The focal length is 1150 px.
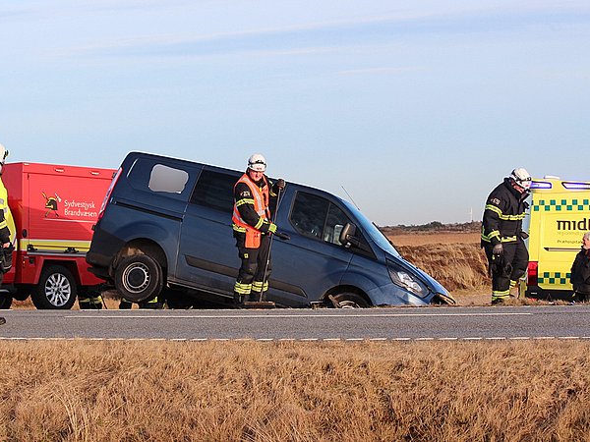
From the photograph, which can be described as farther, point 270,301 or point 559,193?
point 559,193

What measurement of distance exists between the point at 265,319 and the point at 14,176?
9.39 m

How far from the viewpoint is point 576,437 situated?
304 inches

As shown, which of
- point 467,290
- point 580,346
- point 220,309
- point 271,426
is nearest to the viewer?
point 271,426

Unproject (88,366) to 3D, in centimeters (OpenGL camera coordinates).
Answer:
(-160, -113, -889)

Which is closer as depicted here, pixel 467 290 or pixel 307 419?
pixel 307 419

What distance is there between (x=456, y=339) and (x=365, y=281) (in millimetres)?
4871

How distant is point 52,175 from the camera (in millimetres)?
20517

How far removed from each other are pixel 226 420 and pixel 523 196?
29.2ft

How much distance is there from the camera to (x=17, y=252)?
65.9ft

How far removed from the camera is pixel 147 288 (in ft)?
50.4

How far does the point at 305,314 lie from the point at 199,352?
12.5 ft

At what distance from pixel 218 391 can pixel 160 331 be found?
3094 mm

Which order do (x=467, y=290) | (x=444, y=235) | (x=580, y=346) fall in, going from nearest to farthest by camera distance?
1. (x=580, y=346)
2. (x=467, y=290)
3. (x=444, y=235)

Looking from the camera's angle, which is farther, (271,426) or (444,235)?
(444,235)

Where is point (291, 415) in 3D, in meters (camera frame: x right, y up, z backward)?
(-0.02, -1.34, -7.91)

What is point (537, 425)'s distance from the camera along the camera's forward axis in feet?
25.7

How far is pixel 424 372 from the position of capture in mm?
8400

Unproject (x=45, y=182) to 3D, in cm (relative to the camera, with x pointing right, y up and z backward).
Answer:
(-444, 69, -2037)

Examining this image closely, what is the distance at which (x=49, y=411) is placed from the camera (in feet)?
26.9

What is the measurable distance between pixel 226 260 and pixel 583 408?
8.03 metres

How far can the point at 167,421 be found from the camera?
26.4 ft

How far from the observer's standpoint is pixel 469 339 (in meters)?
10.1
